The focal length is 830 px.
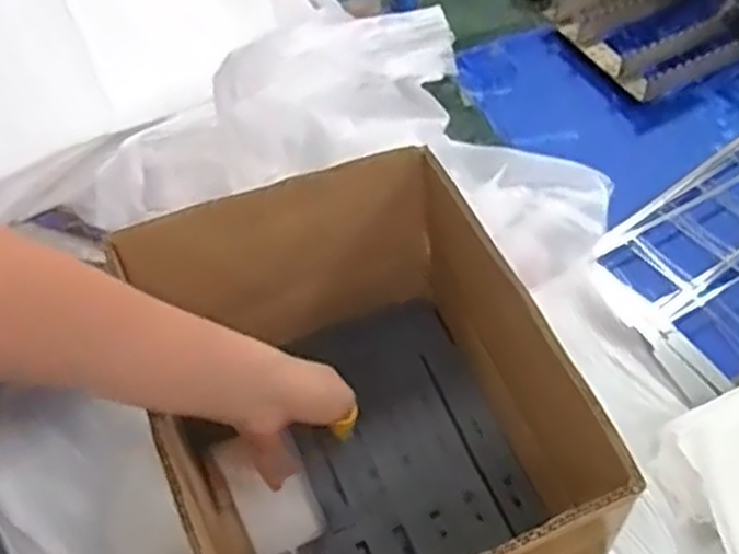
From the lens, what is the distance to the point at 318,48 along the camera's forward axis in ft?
2.19

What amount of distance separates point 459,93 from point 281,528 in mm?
506

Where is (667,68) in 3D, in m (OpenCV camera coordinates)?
(0.313, -0.215, 0.870)

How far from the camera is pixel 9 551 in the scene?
627mm

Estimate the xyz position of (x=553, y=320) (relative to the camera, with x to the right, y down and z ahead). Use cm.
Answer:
(15.6, 3.7, 68.6)

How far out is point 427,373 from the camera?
25.06 inches

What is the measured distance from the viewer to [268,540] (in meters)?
0.61

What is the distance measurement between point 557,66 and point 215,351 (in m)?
0.61

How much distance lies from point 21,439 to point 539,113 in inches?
23.04

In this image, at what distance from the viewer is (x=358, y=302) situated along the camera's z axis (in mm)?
697

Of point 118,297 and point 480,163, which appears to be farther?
point 480,163

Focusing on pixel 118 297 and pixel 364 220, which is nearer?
pixel 118 297

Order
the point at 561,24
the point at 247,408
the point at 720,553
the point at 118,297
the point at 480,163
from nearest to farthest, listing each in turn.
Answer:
the point at 118,297, the point at 247,408, the point at 720,553, the point at 480,163, the point at 561,24

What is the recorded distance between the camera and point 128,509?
2.036 feet

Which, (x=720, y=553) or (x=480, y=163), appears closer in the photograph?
(x=720, y=553)

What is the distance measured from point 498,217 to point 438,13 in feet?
0.58

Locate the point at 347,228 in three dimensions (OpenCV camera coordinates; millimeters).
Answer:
(-14, -33, 618)

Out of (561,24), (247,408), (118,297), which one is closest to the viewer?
(118,297)

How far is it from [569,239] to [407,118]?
17.5 centimetres

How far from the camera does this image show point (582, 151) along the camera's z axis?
860mm

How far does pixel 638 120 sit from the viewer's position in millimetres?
877

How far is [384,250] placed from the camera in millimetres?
652

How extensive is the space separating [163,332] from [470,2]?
70.1 centimetres
